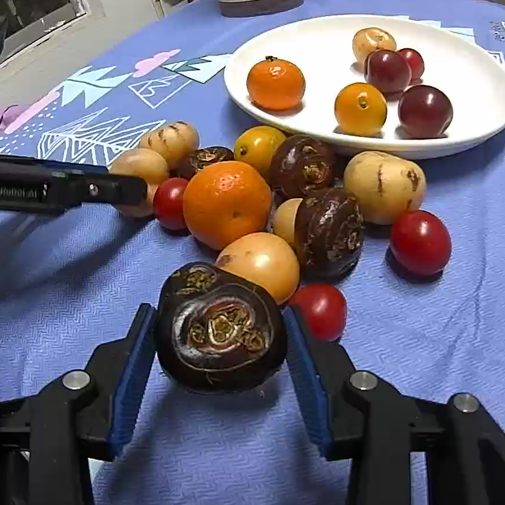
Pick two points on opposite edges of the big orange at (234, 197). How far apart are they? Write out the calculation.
Actual size ≈ 4.7 cm
Edges: (185, 222), (266, 183)
Size in the image = √((266 - 185)² + (222 - 183)²) = 90 px
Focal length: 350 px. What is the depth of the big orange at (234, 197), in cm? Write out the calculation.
Distance from the camera = focal length · actual size / size in the image = 350 · 4.7 / 90 = 18.3 cm
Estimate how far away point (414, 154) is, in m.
0.182
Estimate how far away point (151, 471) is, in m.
0.121
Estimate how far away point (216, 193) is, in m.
0.176
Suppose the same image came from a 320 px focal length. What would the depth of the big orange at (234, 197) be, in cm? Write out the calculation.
Distance from the camera = focal length · actual size / size in the image = 320 · 4.7 / 90 = 16.7 cm
